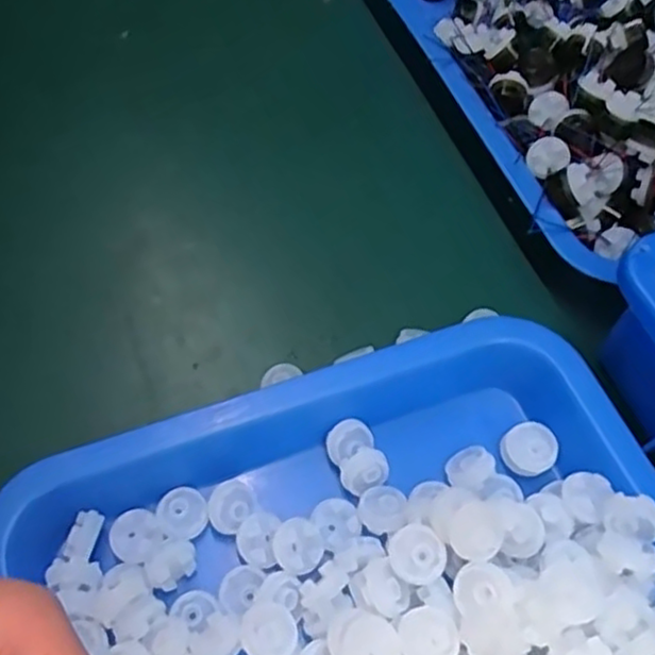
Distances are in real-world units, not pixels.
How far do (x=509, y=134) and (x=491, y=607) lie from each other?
25.8cm

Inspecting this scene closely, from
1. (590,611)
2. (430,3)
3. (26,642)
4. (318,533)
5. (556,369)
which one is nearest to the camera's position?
(26,642)

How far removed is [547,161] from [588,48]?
3.26 inches

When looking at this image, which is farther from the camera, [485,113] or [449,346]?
[485,113]

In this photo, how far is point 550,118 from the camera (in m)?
0.394

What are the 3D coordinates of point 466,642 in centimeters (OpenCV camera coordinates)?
(4.8, 11.0, 25.3)

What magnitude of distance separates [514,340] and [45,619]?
222 mm

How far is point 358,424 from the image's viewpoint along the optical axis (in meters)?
0.309

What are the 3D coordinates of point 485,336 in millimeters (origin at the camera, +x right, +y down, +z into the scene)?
(70, 4, 316)

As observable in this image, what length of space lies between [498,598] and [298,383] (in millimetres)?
111

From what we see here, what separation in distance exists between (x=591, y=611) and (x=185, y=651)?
144 millimetres

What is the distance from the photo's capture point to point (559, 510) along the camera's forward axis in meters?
0.294

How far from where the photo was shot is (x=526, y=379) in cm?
32.7

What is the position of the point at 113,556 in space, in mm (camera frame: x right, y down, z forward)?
(-87, 93, 282)

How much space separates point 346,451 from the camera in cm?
30.4

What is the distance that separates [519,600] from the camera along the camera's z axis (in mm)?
257

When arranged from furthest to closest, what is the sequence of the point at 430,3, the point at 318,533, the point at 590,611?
the point at 430,3 → the point at 318,533 → the point at 590,611

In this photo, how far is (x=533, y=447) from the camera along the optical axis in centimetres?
30.6

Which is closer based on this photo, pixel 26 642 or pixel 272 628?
pixel 26 642

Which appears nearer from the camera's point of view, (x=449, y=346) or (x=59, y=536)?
(x=59, y=536)

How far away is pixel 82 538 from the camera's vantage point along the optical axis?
27.3 centimetres

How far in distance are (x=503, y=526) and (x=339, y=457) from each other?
0.237ft

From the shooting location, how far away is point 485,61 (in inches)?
16.29
